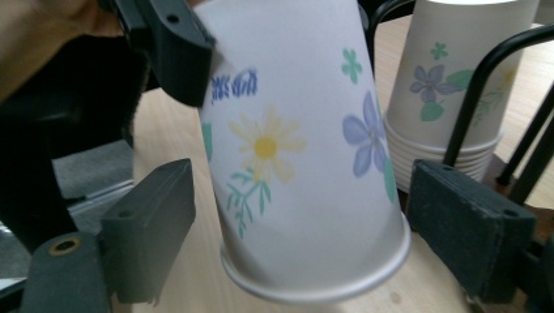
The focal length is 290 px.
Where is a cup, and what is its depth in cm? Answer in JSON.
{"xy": [316, 230], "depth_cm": 7.7}
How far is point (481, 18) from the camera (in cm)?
12.9
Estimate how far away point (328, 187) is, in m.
0.076
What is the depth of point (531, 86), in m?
0.303
